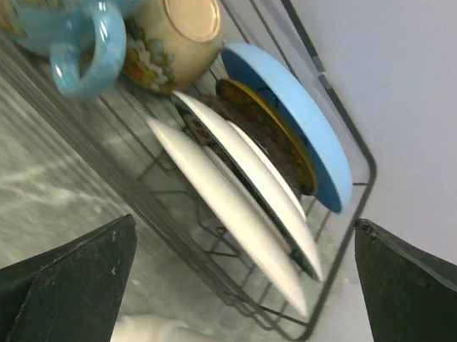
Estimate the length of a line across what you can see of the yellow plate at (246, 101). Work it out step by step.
True size ≈ 13.0 cm
Opposite edges: (226, 79), (317, 184)
Apparent size = √((317 − 226)² + (184 − 79)²) = 139 px
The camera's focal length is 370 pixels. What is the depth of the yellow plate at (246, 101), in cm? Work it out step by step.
Depth = focal length × true size / apparent size = 370 × 13.0 / 139 = 34.6 cm
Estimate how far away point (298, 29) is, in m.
0.397
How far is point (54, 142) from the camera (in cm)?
30.5
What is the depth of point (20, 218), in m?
0.282
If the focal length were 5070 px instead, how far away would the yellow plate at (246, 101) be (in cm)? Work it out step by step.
Depth = focal length × true size / apparent size = 5070 × 13.0 / 139 = 474.2 cm
